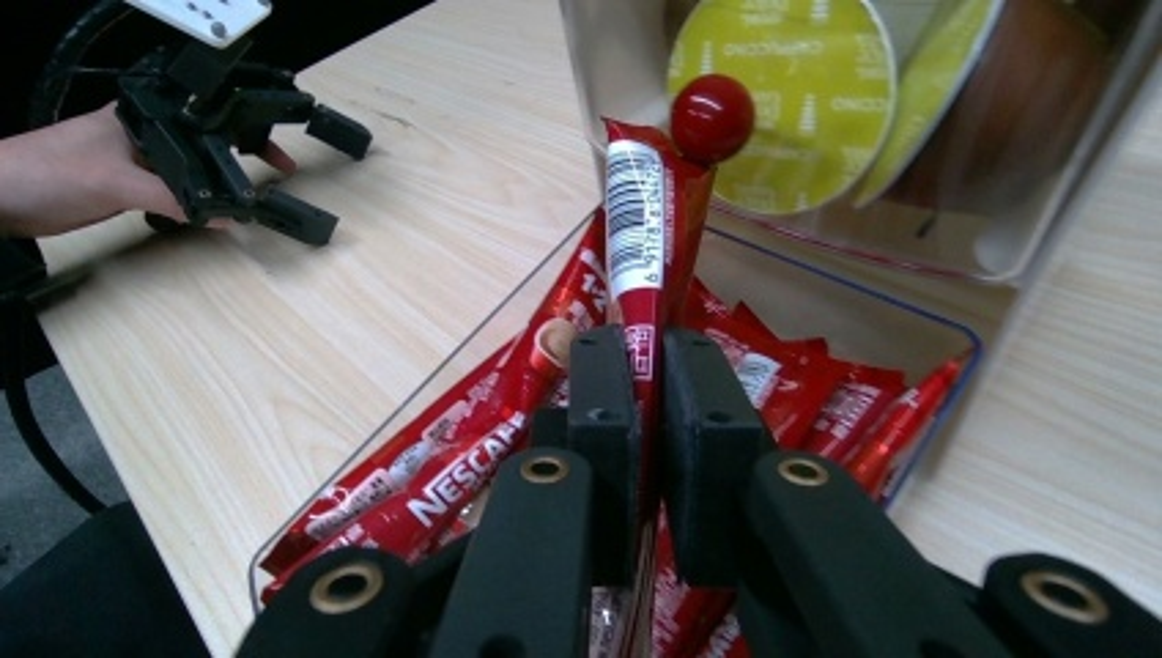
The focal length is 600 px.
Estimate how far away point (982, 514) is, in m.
0.192
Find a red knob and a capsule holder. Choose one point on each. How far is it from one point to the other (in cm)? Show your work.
Red knob: pixel (711, 116), depth ≈ 11.6 cm
Capsule holder: pixel (990, 165), depth ≈ 11.0 cm
Gap in the image plane ≈ 5.2 cm
Depth gap = 11.6 - 11.0 = 0.6 cm
Distance = √(gap in the image plane² + depth gap²) = √(5.2² + 0.6²) = 5.2 cm
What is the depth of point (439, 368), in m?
0.272
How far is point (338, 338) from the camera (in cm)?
30.1
